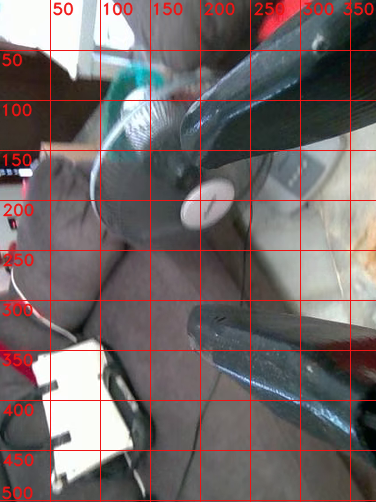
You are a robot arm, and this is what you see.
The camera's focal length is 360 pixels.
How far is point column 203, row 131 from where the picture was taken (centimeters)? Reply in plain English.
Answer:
Looks like 8.6 centimeters.
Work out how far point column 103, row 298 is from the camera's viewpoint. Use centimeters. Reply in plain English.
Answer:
The camera is 88.7 centimeters from point column 103, row 298.
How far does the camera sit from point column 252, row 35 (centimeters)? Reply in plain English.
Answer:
Estimated at 42.3 centimeters.
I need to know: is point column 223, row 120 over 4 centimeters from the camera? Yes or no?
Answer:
Yes.
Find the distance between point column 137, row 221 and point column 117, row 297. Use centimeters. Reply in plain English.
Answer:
Estimated: 27.5 centimeters.
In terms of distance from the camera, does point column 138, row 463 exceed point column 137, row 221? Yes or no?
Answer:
Yes.
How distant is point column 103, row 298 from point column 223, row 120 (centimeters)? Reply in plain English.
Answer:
Roughly 85.2 centimeters.
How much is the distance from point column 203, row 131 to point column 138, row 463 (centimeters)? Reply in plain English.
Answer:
About 97.0 centimeters.
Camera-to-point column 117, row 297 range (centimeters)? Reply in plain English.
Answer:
Maybe 82.9 centimeters.
